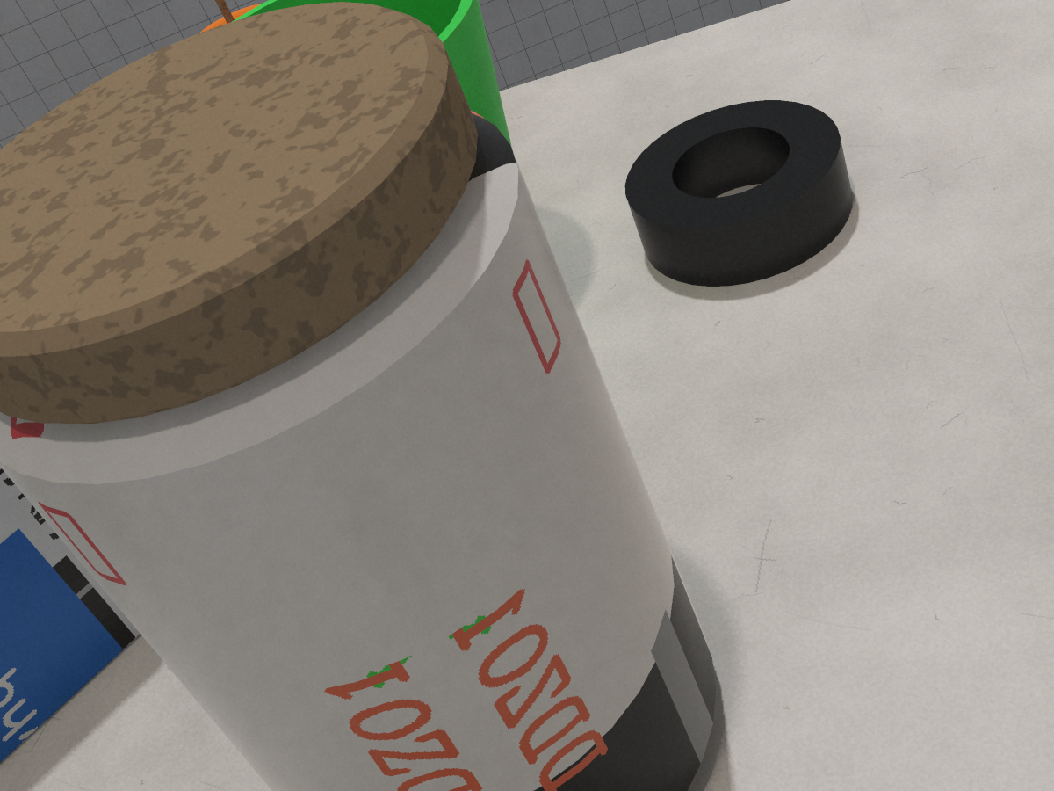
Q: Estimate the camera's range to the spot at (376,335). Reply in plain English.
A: 0.156 m from the camera.
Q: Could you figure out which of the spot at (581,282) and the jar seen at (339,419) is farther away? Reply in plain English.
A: The farther one is the spot at (581,282).
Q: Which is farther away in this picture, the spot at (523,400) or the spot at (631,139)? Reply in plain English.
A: That would be the spot at (631,139).
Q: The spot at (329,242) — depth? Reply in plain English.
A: Depth: 0.148 m.
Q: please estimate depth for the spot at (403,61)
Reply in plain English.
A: Somewhere near 0.169 m.
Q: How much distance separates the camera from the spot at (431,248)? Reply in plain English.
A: 0.163 m from the camera.
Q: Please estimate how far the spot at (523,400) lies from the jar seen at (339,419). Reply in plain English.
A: Close to 0.029 m.
